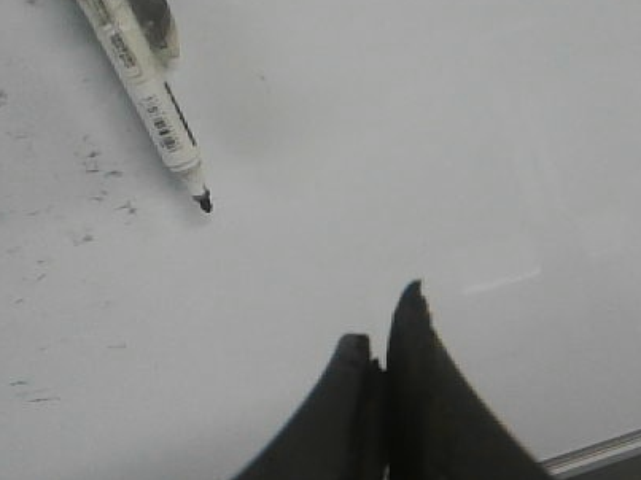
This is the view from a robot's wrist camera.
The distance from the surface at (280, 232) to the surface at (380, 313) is 68 mm.
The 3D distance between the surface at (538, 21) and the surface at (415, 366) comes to 260 mm.
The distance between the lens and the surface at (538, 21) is 326 mm.
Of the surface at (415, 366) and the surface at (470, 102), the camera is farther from the surface at (470, 102).
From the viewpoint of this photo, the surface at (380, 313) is 385 mm away.
